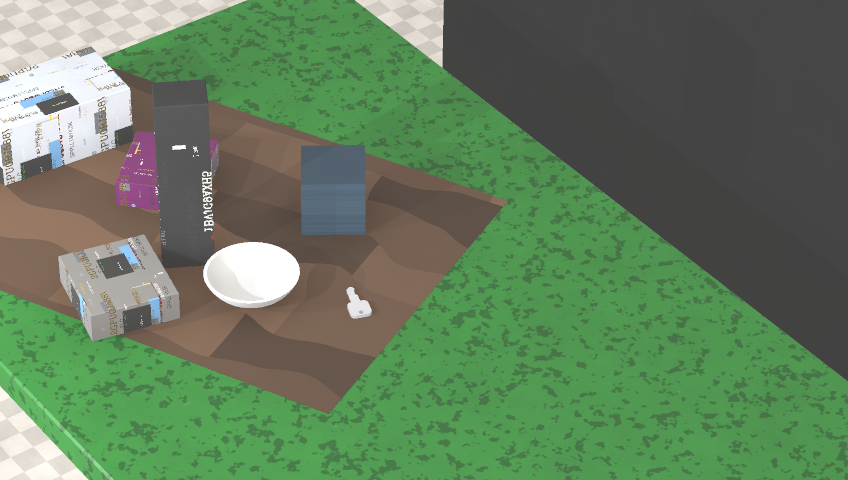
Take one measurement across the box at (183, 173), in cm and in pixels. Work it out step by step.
Real size ≈ 4.4 cm
Opposite edges: (157, 175), (210, 172)
Size in pixels = sqrt((210 - 157)^2 + (175 - 172)^2) = 53 px
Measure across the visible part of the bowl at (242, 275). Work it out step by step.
Real size ≈ 8.0 cm
Opposite edges: (203, 275), (299, 275)
Size in pixels = 299 - 203 = 96 px
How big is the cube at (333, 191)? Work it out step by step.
Real size ≈ 7.7 cm
Opposite edges: (333, 145), (333, 234)
Size in pixels = 234 - 145 = 89 px
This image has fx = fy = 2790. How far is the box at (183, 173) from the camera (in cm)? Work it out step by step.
Distance from the camera = focal length * real size / size in pixels = 2790 * 4.4 / 53 = 231.6 cm
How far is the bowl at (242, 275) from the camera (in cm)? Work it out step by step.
Distance from the camera = focal length * real size / size in pixels = 2790 * 8.0 / 96 = 232.5 cm
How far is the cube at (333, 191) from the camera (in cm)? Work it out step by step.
Distance from the camera = focal length * real size / size in pixels = 2790 * 7.7 / 89 = 241.4 cm
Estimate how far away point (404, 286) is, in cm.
236.1
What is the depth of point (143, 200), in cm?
243.2
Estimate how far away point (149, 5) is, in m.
4.15
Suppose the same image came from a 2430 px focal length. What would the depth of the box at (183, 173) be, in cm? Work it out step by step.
Distance from the camera = focal length * real size / size in pixels = 2430 * 4.4 / 53 = 201.7 cm
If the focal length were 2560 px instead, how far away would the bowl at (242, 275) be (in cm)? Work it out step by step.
Distance from the camera = focal length * real size / size in pixels = 2560 * 8.0 / 96 = 213.3 cm
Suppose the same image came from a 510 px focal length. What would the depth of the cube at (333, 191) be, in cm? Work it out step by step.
Distance from the camera = focal length * real size / size in pixels = 510 * 7.7 / 89 = 44.1 cm
